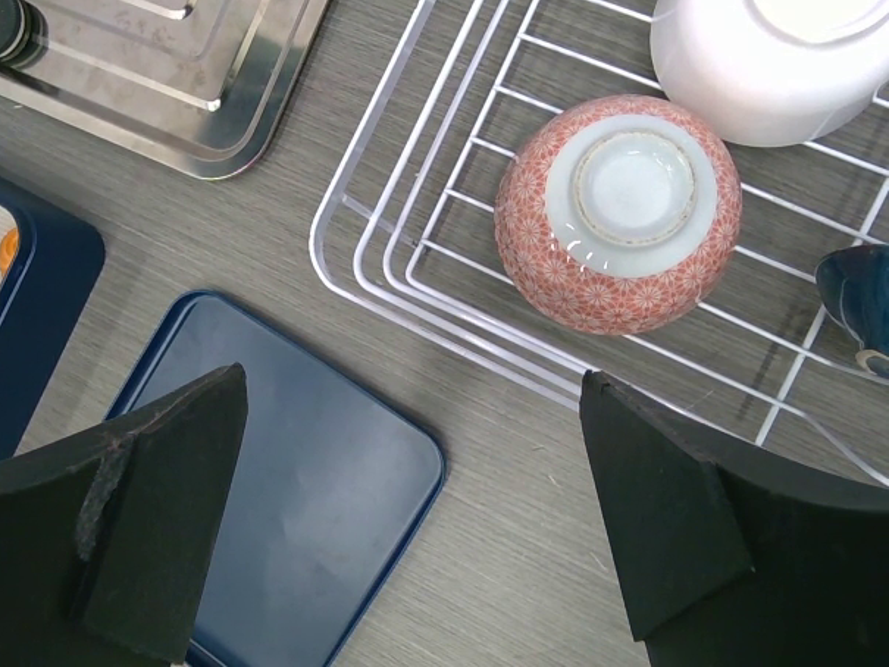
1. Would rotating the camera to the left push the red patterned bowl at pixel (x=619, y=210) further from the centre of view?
yes
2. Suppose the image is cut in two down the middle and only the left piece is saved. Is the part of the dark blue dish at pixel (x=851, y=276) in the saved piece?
no
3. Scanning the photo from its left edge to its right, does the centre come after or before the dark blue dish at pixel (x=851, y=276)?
before
